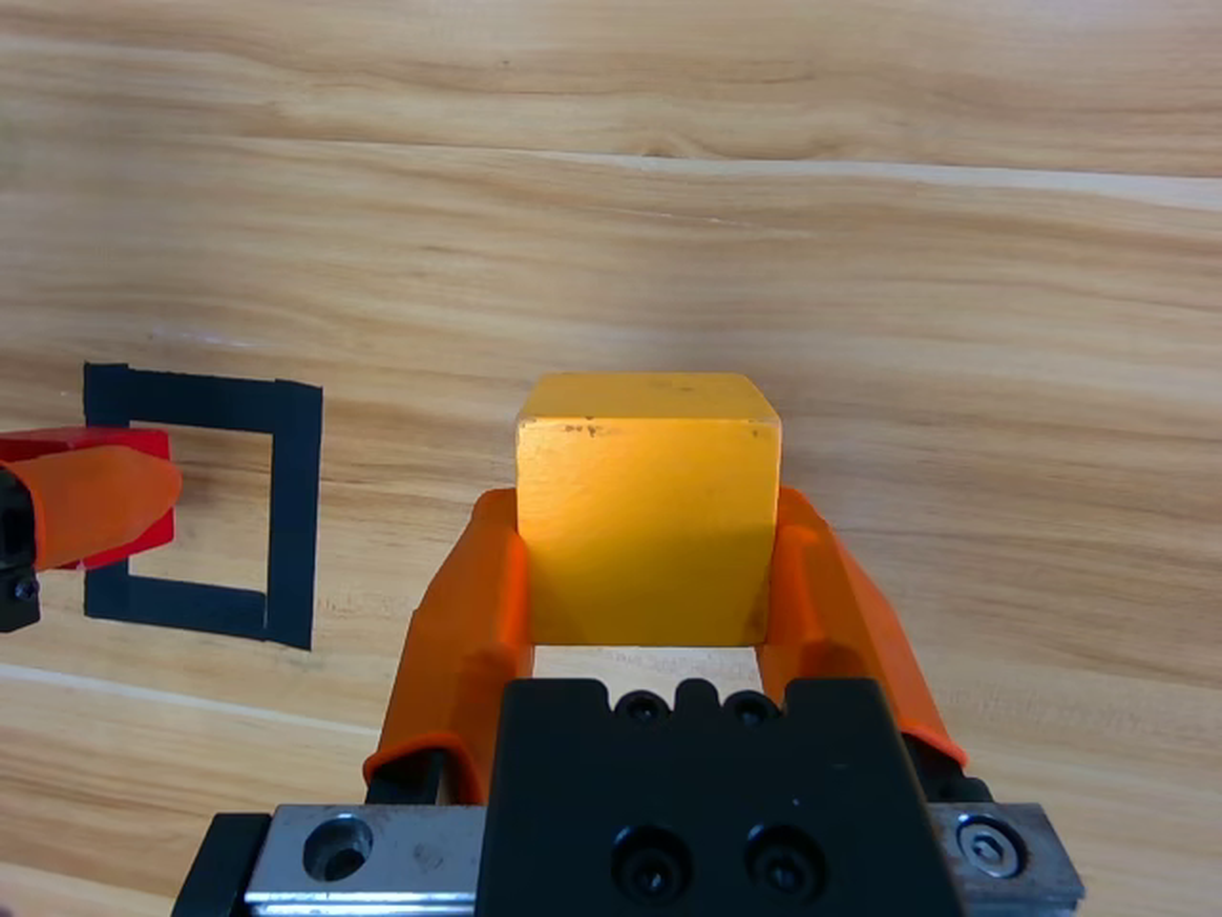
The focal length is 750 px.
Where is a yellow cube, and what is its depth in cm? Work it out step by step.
Location: (646, 469)
Edges: (518, 509), (776, 509)
Span in pixels = 776 − 518 = 258 px
Physical span ≈ 4.3 cm
Depth = focal length × physical span ÷ span in pixels = 750 × 4.3 ÷ 258 = 12.5 cm
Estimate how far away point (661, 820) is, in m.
0.068
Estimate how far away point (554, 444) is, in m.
0.121
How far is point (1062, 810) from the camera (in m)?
0.251
